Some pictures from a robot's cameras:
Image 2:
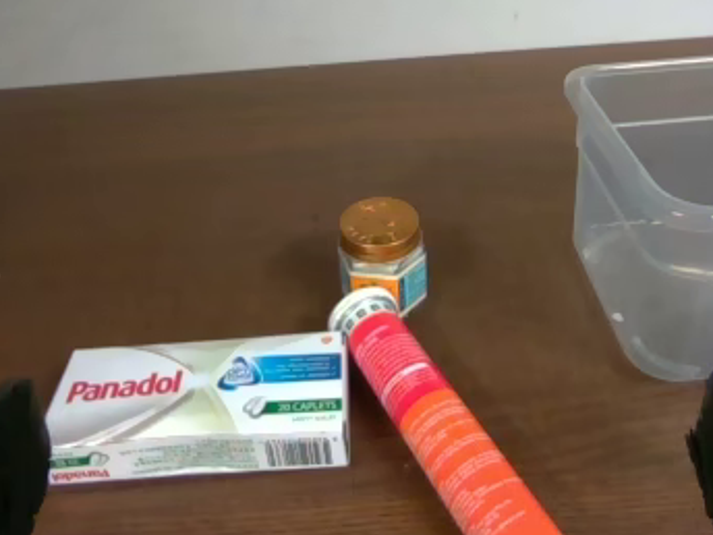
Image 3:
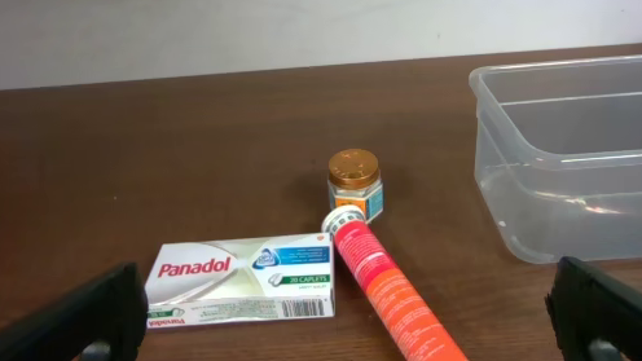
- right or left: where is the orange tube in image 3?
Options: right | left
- right
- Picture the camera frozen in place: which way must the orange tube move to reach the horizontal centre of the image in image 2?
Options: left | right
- left
